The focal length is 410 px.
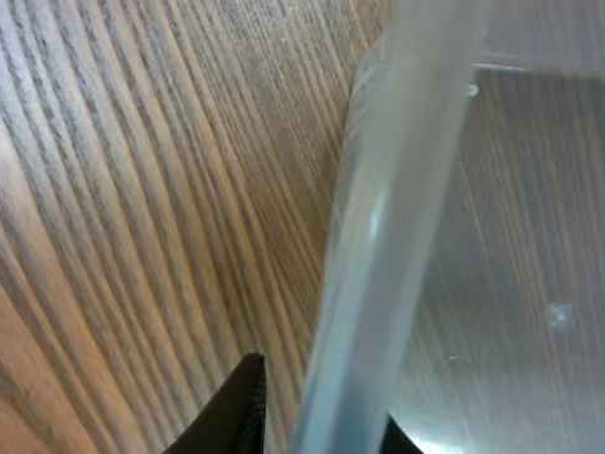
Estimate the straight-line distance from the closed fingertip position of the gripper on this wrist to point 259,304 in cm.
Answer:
5.0

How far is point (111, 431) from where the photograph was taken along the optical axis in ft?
0.513

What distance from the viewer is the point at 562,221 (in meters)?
0.139

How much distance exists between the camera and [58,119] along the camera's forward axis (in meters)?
0.124

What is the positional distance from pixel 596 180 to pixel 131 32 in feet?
0.508

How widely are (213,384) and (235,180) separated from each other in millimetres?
77

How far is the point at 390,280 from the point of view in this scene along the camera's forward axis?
0.143 metres

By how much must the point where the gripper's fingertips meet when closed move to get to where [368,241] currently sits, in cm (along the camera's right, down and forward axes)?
(2.4, -2.9, 4.4)

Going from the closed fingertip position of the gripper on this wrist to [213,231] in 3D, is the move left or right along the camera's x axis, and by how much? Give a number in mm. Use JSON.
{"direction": "left", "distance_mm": 28}

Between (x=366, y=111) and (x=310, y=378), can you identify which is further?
(x=310, y=378)

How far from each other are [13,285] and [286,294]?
94mm

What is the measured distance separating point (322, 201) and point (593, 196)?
92 mm

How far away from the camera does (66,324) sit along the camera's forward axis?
143 millimetres

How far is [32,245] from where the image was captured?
0.442ft

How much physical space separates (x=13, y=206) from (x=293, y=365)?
0.109 meters

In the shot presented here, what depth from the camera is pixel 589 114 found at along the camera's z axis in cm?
13.0

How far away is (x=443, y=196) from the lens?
13.6 cm

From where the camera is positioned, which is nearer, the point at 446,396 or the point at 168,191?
the point at 168,191

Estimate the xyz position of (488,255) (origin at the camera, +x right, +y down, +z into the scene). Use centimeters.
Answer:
(6.4, 1.0, 14.2)

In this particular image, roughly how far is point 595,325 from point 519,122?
83 millimetres

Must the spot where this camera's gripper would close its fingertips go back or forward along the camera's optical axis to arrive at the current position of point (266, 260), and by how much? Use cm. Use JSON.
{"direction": "forward", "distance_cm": 4.4}

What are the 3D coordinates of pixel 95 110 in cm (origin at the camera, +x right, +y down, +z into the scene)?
(-6.3, -3.6, 12.4)

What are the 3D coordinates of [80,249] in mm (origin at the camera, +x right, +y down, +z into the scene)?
(-75, 7, 136)

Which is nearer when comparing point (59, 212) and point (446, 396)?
point (59, 212)

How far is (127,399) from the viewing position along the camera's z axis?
15.2 centimetres
